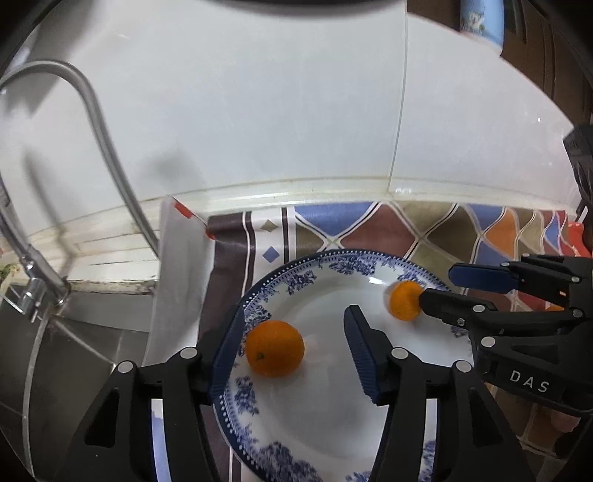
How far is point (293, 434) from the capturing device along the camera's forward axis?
0.383 feet

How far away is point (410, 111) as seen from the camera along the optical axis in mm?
170

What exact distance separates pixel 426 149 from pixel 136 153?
1.022ft

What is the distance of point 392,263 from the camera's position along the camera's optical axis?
20.6 cm

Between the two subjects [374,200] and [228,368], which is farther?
[374,200]

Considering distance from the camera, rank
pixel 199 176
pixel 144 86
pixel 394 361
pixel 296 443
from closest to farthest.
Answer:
pixel 394 361 < pixel 296 443 < pixel 144 86 < pixel 199 176

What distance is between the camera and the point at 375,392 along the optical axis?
6.6cm

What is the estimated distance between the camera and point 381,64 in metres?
0.138

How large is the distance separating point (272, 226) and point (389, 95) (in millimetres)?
174

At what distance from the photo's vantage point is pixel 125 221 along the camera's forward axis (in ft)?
0.771

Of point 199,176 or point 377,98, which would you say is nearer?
point 377,98

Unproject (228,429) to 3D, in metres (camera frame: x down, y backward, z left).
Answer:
(0.118, -0.113, 0.043)

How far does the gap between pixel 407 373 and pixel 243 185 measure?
0.219 metres

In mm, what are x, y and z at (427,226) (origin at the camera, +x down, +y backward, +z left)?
(-30, -233, -157)

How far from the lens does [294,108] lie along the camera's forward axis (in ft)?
0.568

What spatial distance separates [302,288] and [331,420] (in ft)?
0.372

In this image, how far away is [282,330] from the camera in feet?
0.471

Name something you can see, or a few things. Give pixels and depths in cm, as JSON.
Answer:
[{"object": "plate", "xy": [334, 426], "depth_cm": 12.0}]
